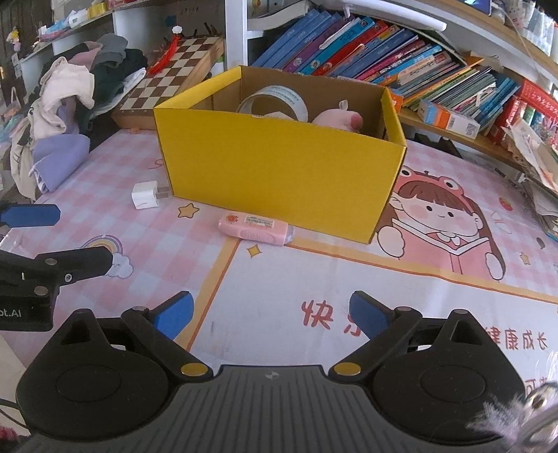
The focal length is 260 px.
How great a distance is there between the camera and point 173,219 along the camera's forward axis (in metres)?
0.279

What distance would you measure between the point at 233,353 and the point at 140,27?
2.966 feet

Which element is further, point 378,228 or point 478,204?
point 478,204

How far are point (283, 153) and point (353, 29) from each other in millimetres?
429

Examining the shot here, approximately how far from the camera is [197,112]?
209 millimetres

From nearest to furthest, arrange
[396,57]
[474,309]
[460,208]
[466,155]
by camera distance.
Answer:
1. [474,309]
2. [460,208]
3. [396,57]
4. [466,155]

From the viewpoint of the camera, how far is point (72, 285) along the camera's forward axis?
0.212m

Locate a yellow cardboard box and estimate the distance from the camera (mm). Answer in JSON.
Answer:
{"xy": [279, 171], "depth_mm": 229}

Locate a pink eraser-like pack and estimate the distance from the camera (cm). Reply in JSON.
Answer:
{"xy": [256, 225], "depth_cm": 25.1}

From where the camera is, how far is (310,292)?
0.222 meters

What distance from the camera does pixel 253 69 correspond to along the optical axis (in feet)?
1.154

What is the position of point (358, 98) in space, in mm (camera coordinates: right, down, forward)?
(131, -197, 333)

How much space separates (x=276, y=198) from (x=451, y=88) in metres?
0.505

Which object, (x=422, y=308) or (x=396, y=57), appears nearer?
(x=422, y=308)

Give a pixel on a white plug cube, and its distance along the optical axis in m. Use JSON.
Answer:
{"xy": [148, 195], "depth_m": 0.277}

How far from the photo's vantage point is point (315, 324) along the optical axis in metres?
0.202

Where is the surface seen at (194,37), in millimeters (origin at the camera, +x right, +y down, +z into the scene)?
(-182, -471, 481)

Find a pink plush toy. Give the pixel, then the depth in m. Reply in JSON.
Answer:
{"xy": [338, 120], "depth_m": 0.309}

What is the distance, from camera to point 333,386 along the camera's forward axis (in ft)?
0.158

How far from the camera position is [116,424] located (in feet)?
0.106

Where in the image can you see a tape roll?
[273, 99]

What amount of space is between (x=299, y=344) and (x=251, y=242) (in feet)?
0.370
